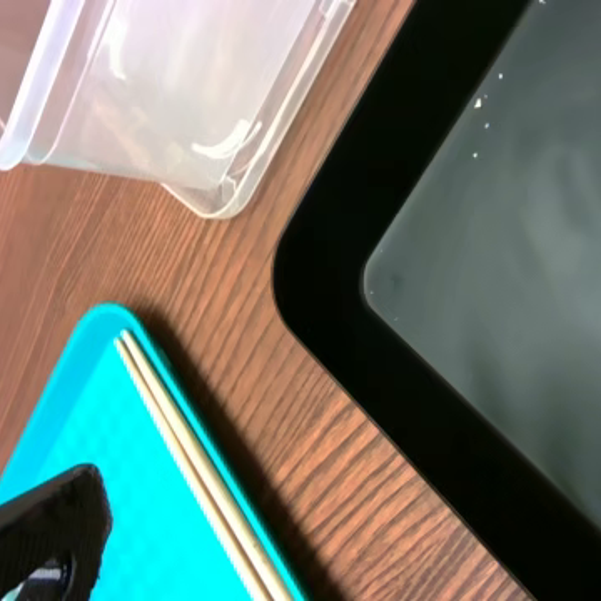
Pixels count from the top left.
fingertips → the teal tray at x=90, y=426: 28.9 cm
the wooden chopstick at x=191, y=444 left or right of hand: left
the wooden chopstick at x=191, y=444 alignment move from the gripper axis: left 8.4 cm; down 10.3 cm
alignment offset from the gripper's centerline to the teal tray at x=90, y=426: left 16.7 cm; down 13.6 cm
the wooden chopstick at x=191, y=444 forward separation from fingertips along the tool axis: 13.7 cm
